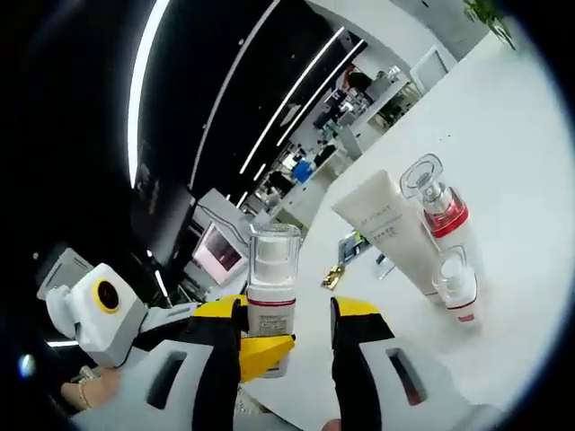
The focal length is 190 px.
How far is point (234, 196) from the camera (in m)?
5.436
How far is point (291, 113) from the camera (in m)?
5.169
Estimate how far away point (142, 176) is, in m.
0.633
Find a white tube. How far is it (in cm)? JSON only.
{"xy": [375, 208], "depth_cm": 13.6}
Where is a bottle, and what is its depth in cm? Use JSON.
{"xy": [274, 242], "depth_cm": 9.4}
